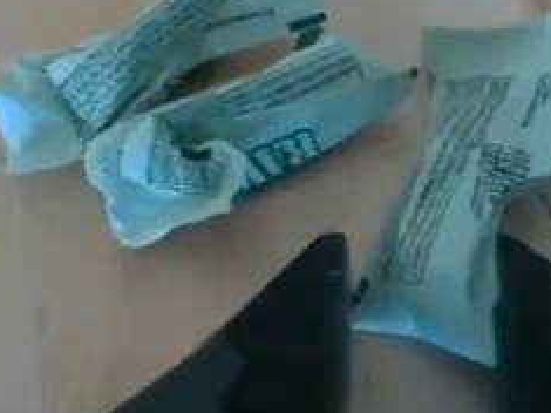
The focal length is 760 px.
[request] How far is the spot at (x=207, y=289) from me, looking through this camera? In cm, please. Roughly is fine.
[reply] 11
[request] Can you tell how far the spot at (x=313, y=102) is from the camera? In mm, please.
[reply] 115
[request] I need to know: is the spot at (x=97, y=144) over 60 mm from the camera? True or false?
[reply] True
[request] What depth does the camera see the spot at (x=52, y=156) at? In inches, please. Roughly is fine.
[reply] 5
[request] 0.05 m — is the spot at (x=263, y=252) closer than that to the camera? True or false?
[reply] False
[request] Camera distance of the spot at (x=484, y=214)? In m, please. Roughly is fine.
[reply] 0.10
